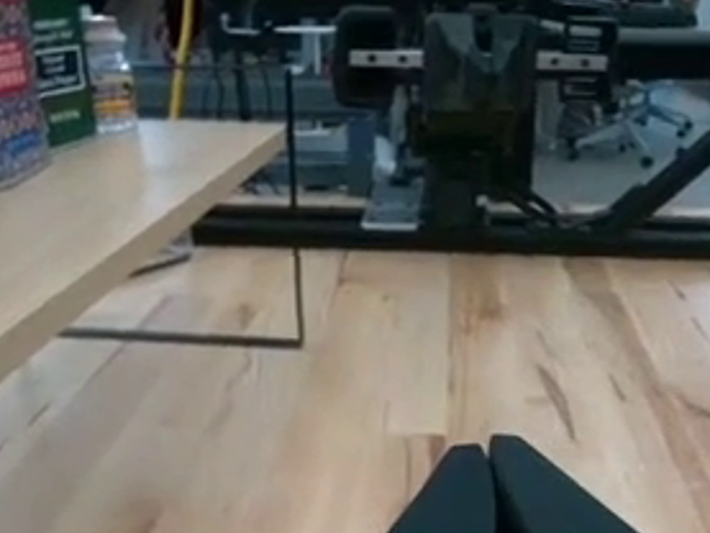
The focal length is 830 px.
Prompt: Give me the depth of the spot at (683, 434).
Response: I'd say 436 mm.

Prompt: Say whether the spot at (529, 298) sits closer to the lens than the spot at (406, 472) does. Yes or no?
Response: no

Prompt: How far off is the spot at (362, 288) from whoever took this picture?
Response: Looks like 652 mm.

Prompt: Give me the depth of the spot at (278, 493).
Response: Roughly 391 mm.

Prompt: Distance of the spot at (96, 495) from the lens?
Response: It's roughly 392 mm from the lens.

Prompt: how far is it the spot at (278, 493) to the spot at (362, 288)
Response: ~279 mm

